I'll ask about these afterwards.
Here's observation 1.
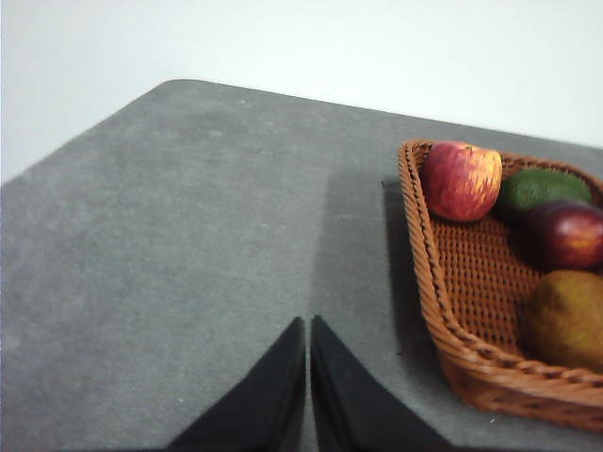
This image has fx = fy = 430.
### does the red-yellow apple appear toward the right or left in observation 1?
right

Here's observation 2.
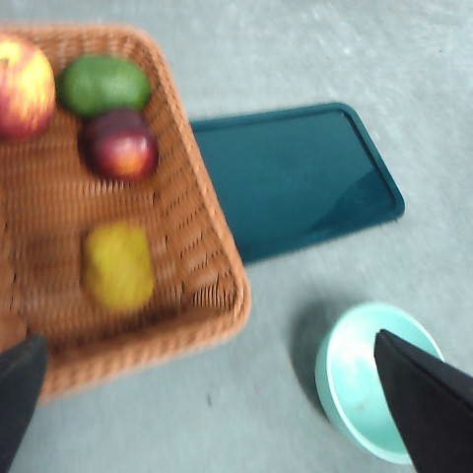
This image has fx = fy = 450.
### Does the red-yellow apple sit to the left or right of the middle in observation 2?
left

